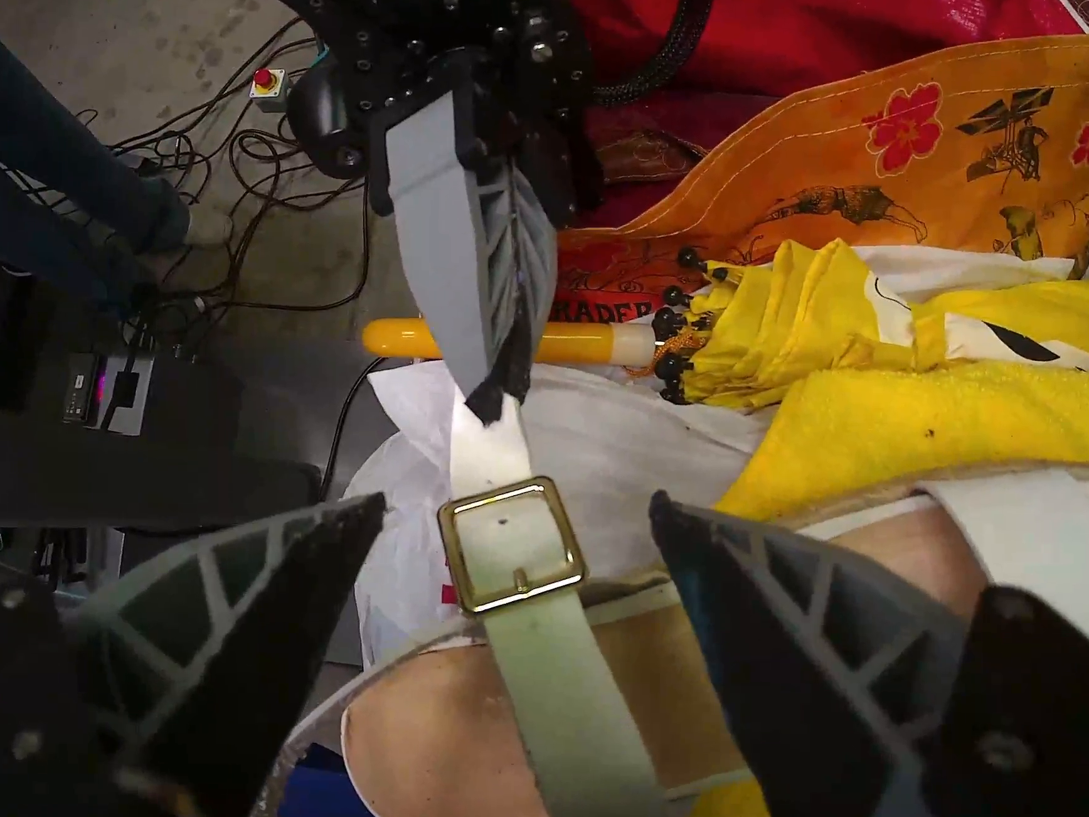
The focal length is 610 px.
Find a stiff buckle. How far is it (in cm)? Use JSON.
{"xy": [511, 546], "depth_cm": 13.1}
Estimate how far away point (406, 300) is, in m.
1.198
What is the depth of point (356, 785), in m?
0.155
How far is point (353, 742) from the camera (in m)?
0.157
